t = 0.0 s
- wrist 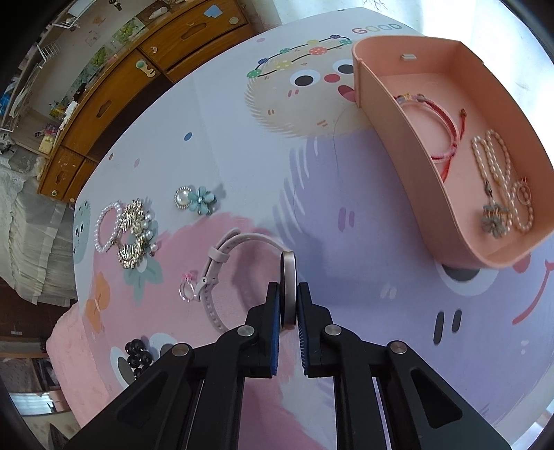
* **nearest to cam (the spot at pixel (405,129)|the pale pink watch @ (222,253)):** spot at pixel (405,129)
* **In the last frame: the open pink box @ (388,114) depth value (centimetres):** 10.3
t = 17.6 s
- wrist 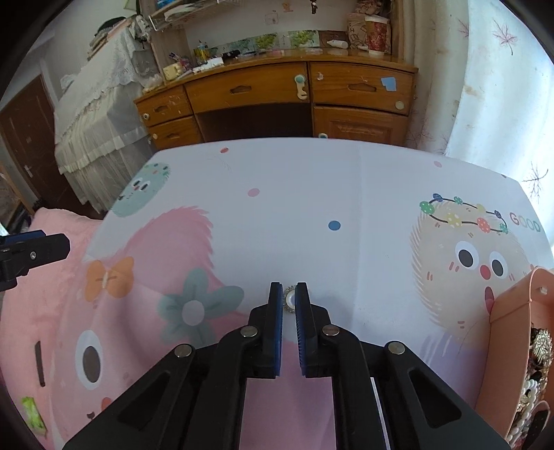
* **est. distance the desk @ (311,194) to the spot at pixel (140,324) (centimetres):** 20.8
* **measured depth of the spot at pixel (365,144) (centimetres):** 25.1
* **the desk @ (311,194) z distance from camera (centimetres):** 20.9
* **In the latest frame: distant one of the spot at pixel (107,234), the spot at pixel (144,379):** spot at pixel (107,234)
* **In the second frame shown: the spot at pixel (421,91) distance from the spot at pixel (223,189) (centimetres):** 66.8
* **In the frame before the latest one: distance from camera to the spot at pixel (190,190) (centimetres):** 16.6
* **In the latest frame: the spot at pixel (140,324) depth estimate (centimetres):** 15.1
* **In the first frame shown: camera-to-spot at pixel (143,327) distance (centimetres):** 16.1
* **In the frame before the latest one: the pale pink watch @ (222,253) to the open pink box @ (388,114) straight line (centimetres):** 13.7
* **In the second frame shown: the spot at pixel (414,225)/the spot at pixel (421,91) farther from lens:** spot at pixel (421,91)
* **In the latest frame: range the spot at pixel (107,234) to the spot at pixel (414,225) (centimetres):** 37.3
